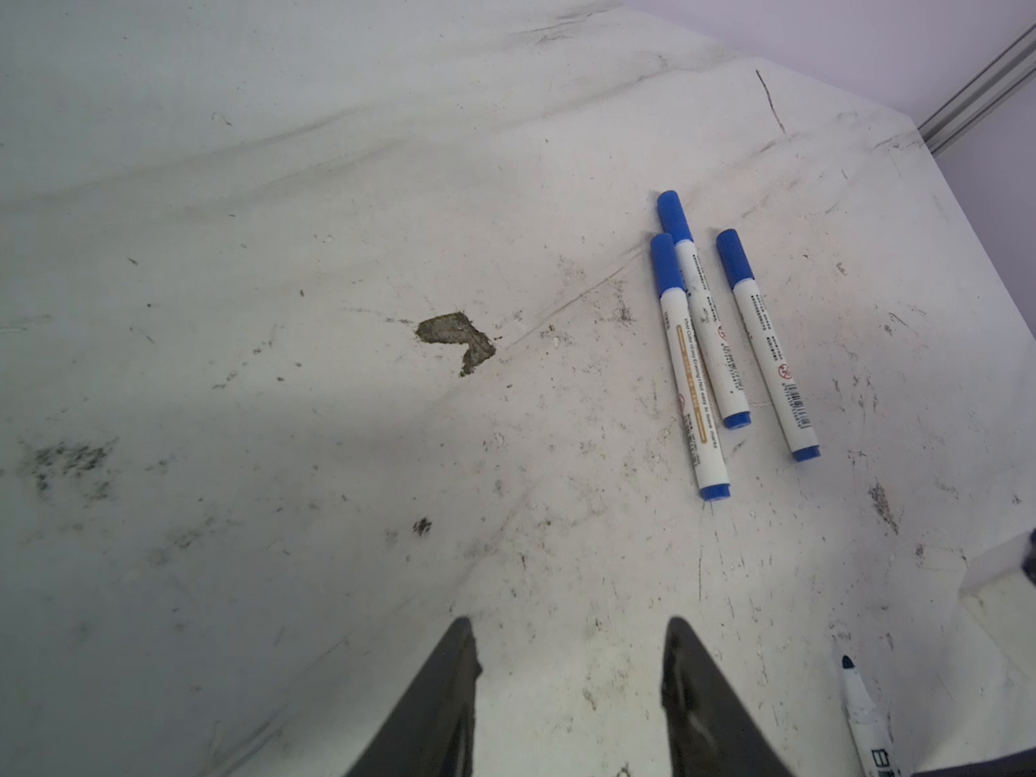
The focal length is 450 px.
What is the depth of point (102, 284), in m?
0.146
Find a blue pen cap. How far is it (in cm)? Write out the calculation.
Location: (663, 246)
Edge pixels: (658, 234), (671, 288)
Span in pixels = sqrt((671 - 658)**2 + (288 - 234)**2) = 56 px
True span ~ 3.2 cm
Depth = focal length * true span / span in pixels = 450 * 3.2 / 56 = 25.7 cm
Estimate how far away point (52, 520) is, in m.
0.122
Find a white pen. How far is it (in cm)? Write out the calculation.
Location: (778, 375)
Edge pixels: (725, 231), (809, 459)
Span in pixels = sqrt((809 - 725)**2 + (459 - 231)**2) = 243 px
True span ~ 13.7 cm
Depth = focal length * true span / span in pixels = 450 * 13.7 / 243 = 25.4 cm
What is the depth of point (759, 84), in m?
0.397
